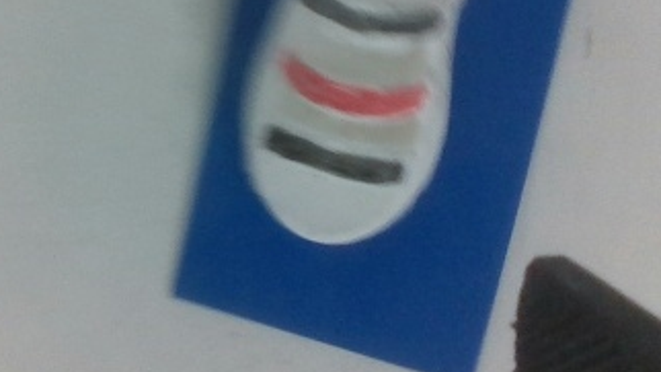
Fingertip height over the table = 16.9 centimeters
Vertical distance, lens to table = 28.2 centimeters
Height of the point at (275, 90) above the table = 1.6 centimeters
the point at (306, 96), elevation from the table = 2.1 centimeters
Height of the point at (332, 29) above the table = 2.1 centimeters
